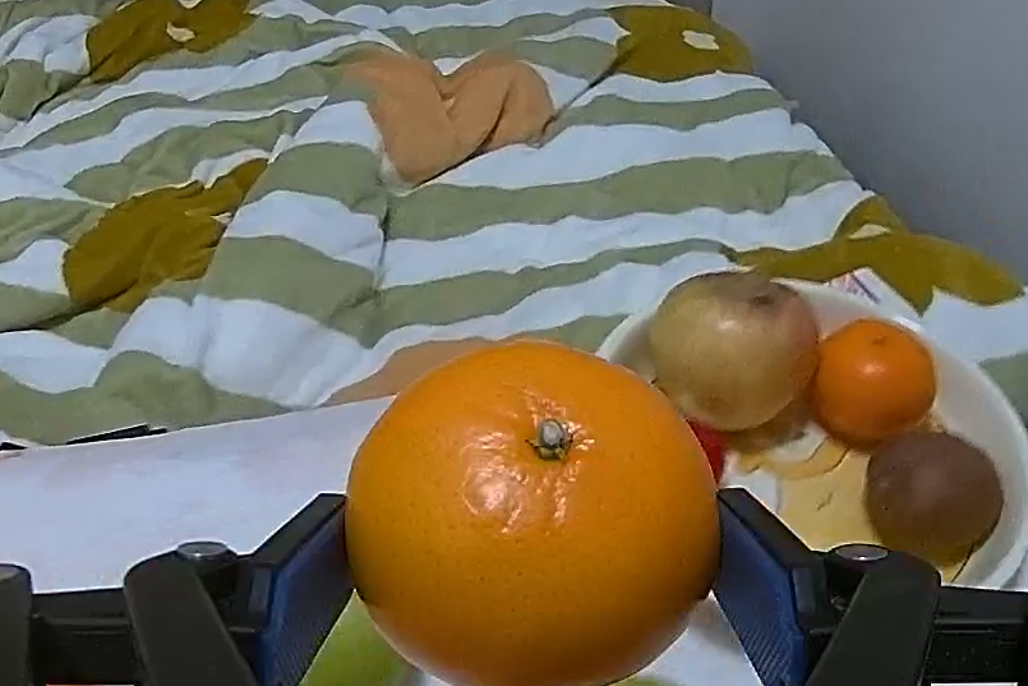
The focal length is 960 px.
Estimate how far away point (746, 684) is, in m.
0.324
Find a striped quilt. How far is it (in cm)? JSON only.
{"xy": [56, 210], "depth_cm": 79.0}
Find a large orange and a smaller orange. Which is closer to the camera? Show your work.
Large orange: pixel (531, 521), depth ≈ 12.4 cm
Smaller orange: pixel (871, 388), depth ≈ 39.7 cm
Depths: 12.4 < 39.7
Closer to the camera: large orange
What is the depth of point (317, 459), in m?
0.394
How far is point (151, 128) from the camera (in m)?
0.922
